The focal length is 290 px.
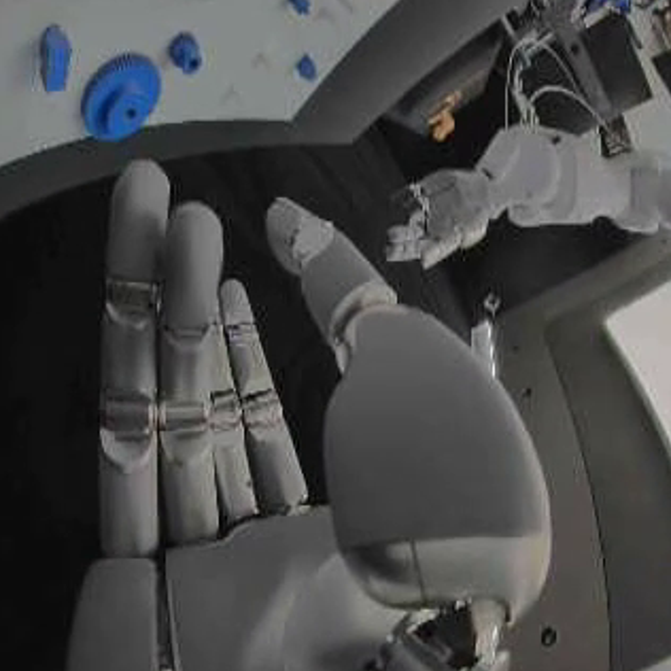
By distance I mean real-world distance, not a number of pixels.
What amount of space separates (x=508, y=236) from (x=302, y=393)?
2649mm

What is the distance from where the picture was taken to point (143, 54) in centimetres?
13.4

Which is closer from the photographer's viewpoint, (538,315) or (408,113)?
(408,113)

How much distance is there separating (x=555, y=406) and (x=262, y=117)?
228.1cm

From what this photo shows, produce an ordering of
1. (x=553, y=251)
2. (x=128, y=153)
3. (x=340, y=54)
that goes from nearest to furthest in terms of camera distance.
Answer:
(x=128, y=153), (x=340, y=54), (x=553, y=251)

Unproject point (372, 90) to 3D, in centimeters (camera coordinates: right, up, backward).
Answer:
(8.1, 39.4, -49.8)

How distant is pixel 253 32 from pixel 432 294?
2.034 metres

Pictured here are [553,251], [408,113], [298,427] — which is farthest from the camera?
[553,251]

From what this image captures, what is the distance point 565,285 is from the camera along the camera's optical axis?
232.9 cm

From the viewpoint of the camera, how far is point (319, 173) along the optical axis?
1430 mm

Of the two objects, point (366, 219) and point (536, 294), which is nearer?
point (366, 219)

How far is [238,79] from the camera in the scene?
0.236 meters

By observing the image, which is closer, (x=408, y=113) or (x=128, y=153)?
(x=128, y=153)

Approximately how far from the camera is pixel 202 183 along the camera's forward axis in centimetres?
81.7

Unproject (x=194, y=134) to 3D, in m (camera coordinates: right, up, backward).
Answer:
(-0.154, 0.182, -0.266)

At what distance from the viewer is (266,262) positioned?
0.904 meters

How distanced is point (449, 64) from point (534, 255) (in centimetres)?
192.7

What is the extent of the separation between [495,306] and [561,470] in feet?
5.805

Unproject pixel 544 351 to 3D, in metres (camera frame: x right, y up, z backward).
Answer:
(1.801, -0.095, -2.107)

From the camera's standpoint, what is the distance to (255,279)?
2.778 feet

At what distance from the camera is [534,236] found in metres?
2.373

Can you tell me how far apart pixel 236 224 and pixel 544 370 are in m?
2.362

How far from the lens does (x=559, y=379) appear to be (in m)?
1.836
